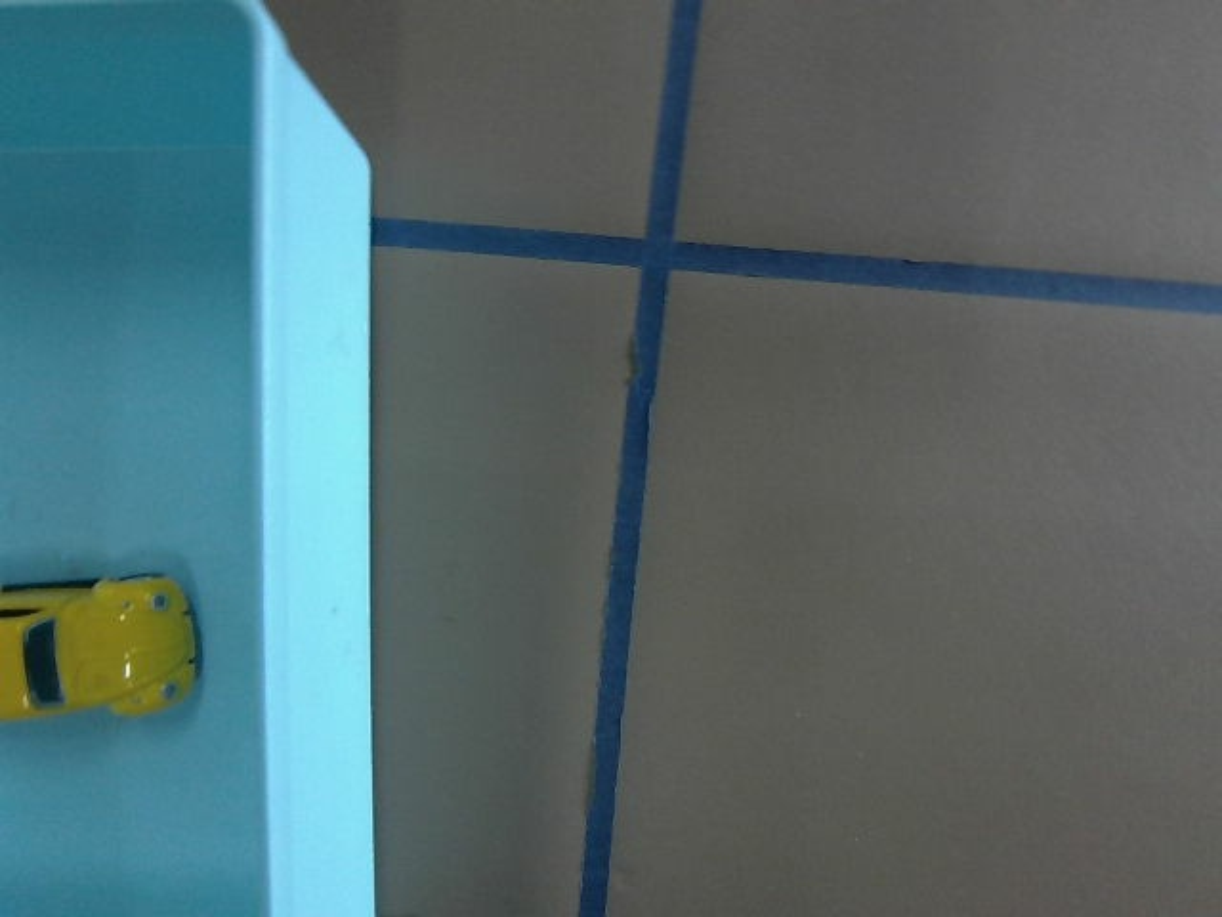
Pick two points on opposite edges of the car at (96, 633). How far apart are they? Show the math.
Actual span ~ 4.4 cm
Edges: (95, 581), (99, 705)
Span in the image = sqrt((99 - 95)**2 + (705 - 581)**2) = 124 px
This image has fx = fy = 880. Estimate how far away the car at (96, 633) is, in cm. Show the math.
Distance = focal length * actual span / span in the image = 880 * 4.4 / 124 = 31.2 cm
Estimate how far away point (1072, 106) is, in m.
0.304
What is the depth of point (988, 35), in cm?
30.4
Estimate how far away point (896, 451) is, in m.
0.314
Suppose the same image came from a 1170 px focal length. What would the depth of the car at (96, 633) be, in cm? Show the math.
Distance = focal length * actual span / span in the image = 1170 * 4.4 / 124 = 41.5 cm
